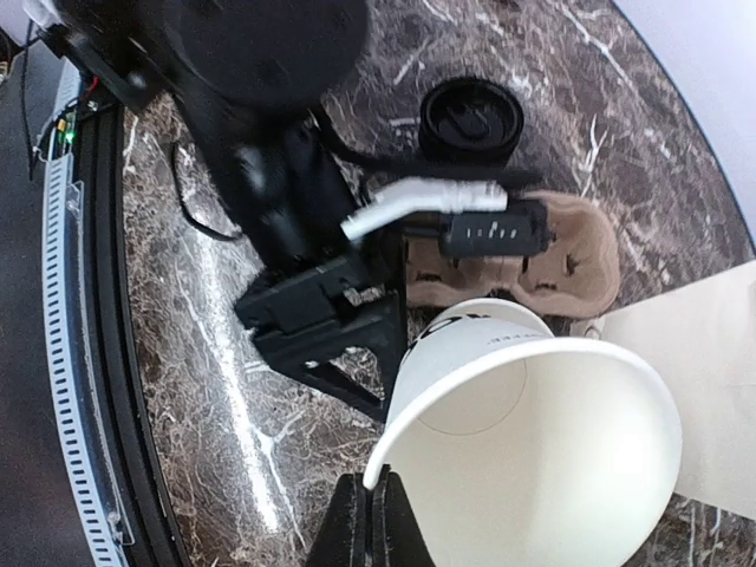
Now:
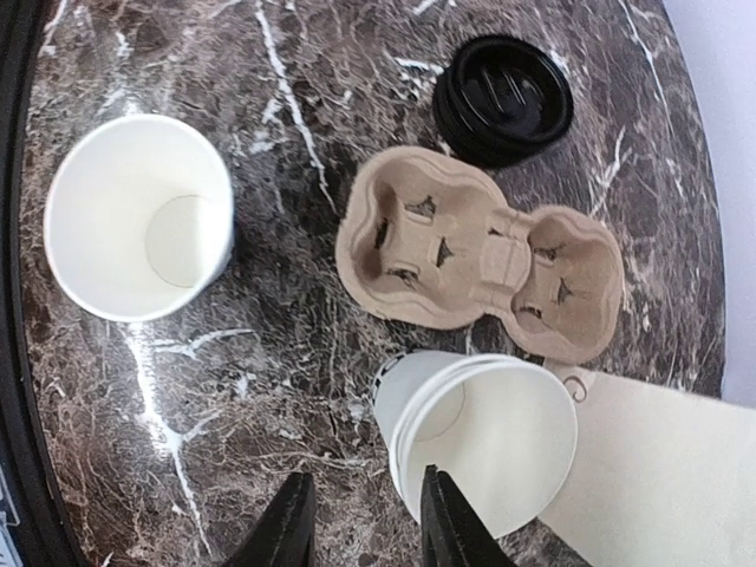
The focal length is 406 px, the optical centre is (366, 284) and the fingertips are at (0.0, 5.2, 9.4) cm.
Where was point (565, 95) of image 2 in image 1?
[515, 105]
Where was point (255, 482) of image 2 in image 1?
[337, 471]
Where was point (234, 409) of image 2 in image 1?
[313, 408]
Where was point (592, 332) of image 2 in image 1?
[600, 288]
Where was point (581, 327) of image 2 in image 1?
[590, 287]
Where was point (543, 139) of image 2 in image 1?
[505, 143]
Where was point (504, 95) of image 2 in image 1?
[472, 122]
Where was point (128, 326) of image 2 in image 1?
[223, 356]
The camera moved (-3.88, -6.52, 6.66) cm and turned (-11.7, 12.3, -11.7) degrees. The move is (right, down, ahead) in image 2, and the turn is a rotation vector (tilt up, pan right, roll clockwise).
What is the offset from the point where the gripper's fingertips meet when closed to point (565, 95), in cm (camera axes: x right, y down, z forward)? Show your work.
In image 1: (515, 105)
Lens distortion: too large to triangulate
Depth by eye ≈ 23.4 cm
Right of the camera ≈ 13.6 cm
Down from the camera ≈ -13.0 cm
From the fingertips = (right, down, depth) − fingertips = (13.6, -13.0, 23.4) − (0.0, 5.2, 9.4) = (13.6, -18.2, 14.0) cm
Between the fingers? no
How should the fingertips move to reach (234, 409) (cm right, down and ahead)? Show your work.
In image 1: (313, 408)
Lens distortion: small
Corrected for the turn = (313, 408) rotated by (11.7, -12.3, 11.7) degrees = (208, 304)
Shift in y = 304 − 409 = -105 px
Pixels from centre = 304 − 284 = 20 px
Depth = (focal length × move down − pixels from centre × move ahead) ÷ shift = (406 × (-6.52) − 20 × 6.66) ÷ (-105) = (-2647.12 − 133.2) ÷ (-105) = -2780.32 ÷ (-105) = 26.5 cm
Right of the camera ≈ -9.3 cm
Down from the camera ≈ 8.8 cm
From the fingertips = (right, down, depth) − fingertips = (-9.3, 8.8, 26.5) − (0.0, 5.2, 9.4) = (-9.3, 3.6, 17.1) cm
Between the fingers? no
